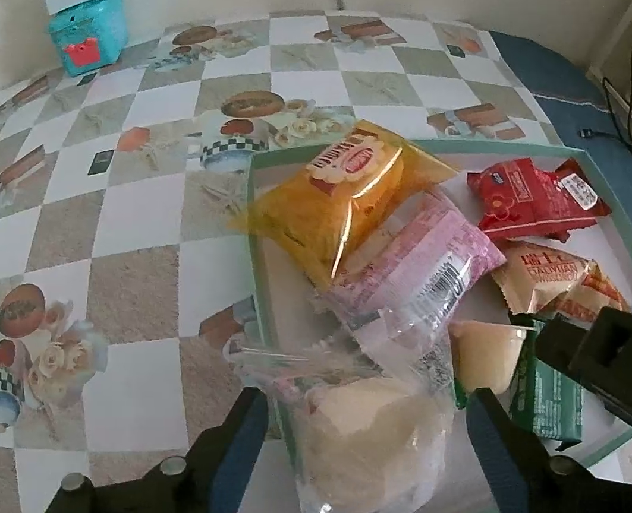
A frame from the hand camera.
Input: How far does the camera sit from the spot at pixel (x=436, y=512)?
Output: Close to 147 millimetres.
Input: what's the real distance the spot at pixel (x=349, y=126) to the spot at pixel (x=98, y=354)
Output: Close to 241 millimetres.
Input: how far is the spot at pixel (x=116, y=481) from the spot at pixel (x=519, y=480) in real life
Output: Just about 193 millimetres.
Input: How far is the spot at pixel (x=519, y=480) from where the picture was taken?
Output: Roughly 61 millimetres.
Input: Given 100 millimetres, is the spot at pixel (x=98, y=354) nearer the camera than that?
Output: no
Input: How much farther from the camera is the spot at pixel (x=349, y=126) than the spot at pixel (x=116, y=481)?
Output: Just about 130 millimetres.
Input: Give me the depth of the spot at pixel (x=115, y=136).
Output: Estimated at 270 millimetres.
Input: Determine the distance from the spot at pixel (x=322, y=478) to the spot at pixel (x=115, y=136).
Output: I'd say 300 millimetres.
